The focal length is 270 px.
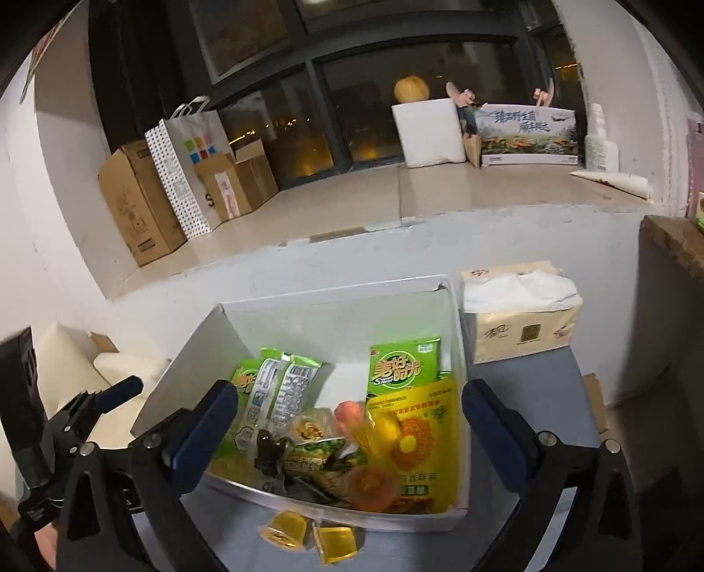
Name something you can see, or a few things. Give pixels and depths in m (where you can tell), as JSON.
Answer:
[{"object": "box", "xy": [458, 335]}, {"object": "tissue pack", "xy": [522, 317], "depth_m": 0.234}, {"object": "grey-blue table", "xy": [519, 387], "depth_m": 0.244}]

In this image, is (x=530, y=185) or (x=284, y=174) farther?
(x=284, y=174)

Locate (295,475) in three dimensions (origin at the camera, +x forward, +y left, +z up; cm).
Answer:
(21.3, 4.8, -15.9)

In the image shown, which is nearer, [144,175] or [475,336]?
[475,336]

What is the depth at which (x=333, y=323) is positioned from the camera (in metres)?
0.31

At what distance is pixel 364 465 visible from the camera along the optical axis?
0.20 m

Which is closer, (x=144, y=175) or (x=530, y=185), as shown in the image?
(x=530, y=185)

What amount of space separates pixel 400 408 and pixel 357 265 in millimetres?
250

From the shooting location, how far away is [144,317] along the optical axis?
0.62 m

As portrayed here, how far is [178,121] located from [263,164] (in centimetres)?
33.5

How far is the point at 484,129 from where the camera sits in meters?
0.47

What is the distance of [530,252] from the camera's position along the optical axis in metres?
0.34

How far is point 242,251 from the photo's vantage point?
1.490 feet

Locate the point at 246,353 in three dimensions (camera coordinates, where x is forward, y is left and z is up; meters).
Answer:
(0.377, 0.149, -0.073)

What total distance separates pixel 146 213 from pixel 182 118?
0.32 metres

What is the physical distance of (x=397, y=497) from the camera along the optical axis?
0.553ft

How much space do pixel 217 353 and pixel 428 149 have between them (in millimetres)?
656

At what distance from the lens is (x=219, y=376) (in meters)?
0.32
